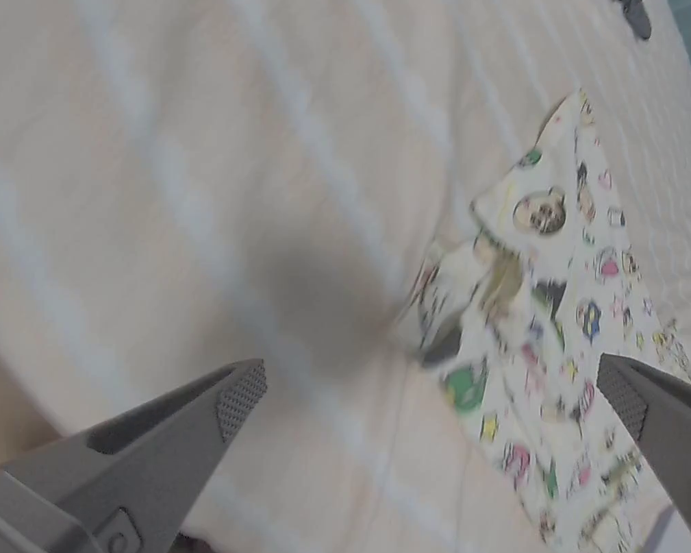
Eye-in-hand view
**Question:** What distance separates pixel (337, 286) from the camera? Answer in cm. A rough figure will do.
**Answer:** 20 cm

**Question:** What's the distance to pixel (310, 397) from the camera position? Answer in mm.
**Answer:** 198 mm

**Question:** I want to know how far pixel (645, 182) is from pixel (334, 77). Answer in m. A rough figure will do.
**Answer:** 0.49 m

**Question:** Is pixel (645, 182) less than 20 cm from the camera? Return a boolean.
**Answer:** false

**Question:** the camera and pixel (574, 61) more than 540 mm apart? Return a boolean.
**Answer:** false

